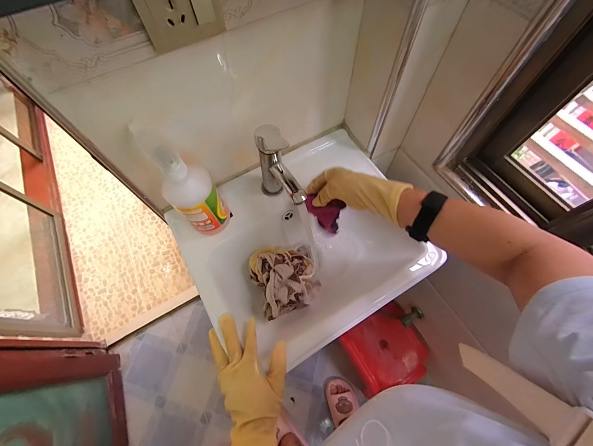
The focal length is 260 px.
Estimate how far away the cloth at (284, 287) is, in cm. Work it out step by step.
Opposite edges: (269, 247), (293, 311)
Real size ≈ 13.5 cm
Apparent size = √((293 - 269)² + (311 - 247)²) = 68 px
Distance from the camera = focal length · real size / apparent size = 260 · 13.5 / 68 = 51.6 cm
